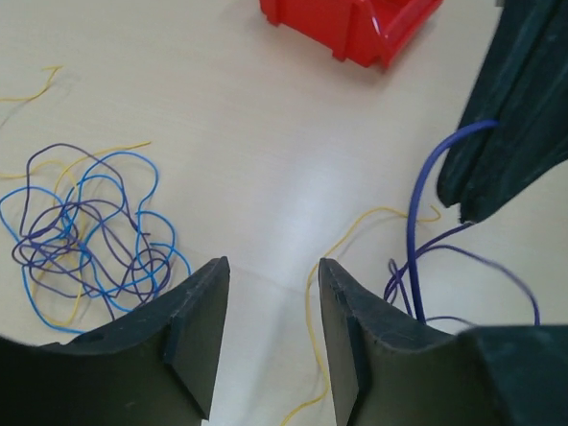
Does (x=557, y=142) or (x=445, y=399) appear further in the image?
(x=557, y=142)

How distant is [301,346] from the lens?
11.29 inches

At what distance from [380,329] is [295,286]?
0.233 metres

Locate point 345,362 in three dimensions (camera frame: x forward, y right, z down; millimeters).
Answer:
(97, 16, 39)

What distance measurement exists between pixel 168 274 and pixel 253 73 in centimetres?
22.6

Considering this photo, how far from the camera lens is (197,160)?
356 mm

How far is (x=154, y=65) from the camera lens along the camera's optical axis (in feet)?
1.327

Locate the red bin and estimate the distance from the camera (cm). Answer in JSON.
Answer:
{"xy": [352, 21], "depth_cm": 35.6}

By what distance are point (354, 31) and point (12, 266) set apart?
374mm

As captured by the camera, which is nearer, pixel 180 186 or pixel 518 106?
pixel 518 106

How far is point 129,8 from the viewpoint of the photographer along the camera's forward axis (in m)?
0.441

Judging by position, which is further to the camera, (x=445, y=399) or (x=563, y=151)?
(x=563, y=151)

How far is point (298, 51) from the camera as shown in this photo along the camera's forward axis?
411 mm

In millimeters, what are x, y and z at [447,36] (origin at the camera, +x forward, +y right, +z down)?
(417, 182, -196)

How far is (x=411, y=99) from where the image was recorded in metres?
0.383

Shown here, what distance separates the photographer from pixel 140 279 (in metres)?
0.307

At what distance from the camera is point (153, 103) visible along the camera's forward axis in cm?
38.4

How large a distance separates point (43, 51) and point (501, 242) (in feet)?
1.654
